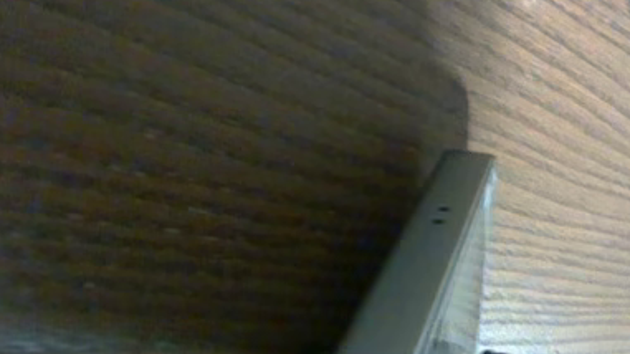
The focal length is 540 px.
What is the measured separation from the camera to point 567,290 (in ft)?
0.443

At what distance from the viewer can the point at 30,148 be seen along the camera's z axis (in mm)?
64

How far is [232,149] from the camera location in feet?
0.245

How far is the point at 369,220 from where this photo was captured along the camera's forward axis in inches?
3.57

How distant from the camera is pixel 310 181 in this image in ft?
0.269

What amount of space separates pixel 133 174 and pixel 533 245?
89 millimetres

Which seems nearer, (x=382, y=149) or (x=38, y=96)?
(x=38, y=96)

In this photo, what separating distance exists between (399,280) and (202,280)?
29 millimetres

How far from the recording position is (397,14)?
3.10 inches

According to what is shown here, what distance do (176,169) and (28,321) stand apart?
0.025m

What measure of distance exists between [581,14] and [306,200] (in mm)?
65

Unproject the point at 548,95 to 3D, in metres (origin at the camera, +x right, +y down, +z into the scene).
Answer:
(0.046, -0.016, 0.102)

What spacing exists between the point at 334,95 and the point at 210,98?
18mm

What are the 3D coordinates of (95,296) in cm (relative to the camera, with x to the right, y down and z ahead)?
(-2.7, 1.5, 7.3)

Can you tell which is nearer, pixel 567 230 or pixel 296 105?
pixel 296 105

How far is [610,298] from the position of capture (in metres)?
0.150

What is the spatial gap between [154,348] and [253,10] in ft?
0.160

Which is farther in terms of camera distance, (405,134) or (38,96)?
(405,134)

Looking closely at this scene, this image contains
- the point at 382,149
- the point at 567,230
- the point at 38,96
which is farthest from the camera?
the point at 567,230

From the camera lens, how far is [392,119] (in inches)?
3.36

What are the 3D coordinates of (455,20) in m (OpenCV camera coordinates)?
(0.023, -0.025, 0.084)

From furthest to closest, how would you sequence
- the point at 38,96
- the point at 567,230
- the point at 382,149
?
1. the point at 567,230
2. the point at 382,149
3. the point at 38,96

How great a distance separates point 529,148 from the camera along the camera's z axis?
105 millimetres
